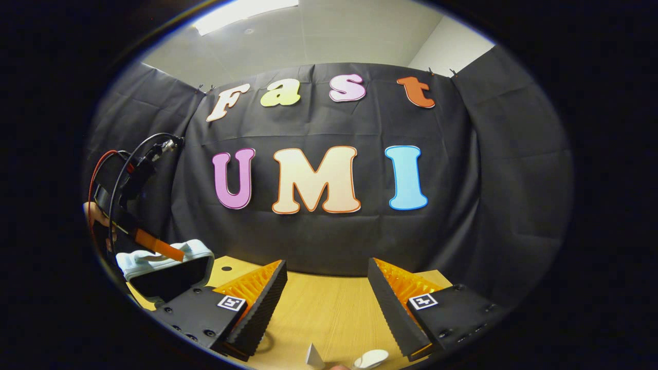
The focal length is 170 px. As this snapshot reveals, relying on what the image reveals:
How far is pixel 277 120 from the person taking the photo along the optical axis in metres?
0.799

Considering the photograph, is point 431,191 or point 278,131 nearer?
point 431,191

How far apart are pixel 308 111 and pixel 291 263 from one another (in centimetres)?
89.5

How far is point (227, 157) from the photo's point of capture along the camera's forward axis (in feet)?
2.472

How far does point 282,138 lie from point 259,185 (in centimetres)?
28.9

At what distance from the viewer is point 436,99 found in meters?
0.726

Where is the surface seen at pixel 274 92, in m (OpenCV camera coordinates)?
(-0.349, -0.700, 0.830)

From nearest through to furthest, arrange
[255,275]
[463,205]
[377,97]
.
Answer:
1. [255,275]
2. [463,205]
3. [377,97]

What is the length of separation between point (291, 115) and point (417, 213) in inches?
33.79

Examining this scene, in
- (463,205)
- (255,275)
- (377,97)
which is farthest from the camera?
(377,97)

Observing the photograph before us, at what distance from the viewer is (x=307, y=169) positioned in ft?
2.436

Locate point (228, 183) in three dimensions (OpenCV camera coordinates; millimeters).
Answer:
(-529, -38, 749)

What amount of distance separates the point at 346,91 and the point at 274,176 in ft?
2.247

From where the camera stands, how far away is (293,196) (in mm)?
728

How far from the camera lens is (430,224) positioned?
67.2 cm

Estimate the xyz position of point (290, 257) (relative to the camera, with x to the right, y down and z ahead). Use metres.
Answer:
(-0.185, 0.370, 0.717)

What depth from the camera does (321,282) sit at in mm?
640

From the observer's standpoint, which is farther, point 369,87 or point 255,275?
point 369,87

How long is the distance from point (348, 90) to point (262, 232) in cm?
99.6

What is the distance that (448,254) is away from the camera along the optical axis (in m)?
0.668

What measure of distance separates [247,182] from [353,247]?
605 mm

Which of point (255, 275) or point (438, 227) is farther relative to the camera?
point (438, 227)

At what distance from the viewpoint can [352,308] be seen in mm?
451
